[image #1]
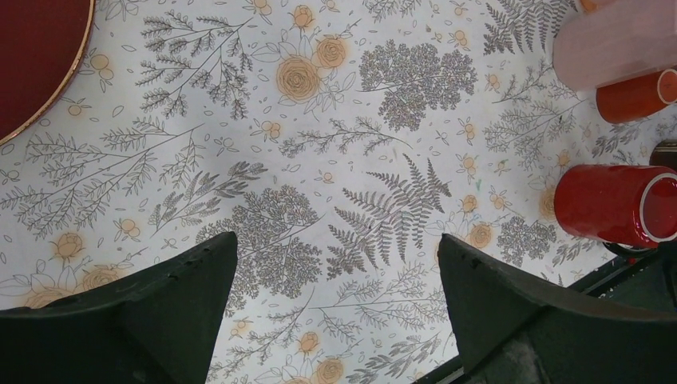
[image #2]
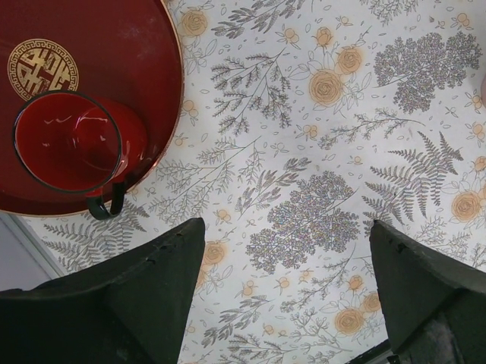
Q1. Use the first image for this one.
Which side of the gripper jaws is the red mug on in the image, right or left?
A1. Right.

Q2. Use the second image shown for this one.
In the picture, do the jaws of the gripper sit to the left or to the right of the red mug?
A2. Right.

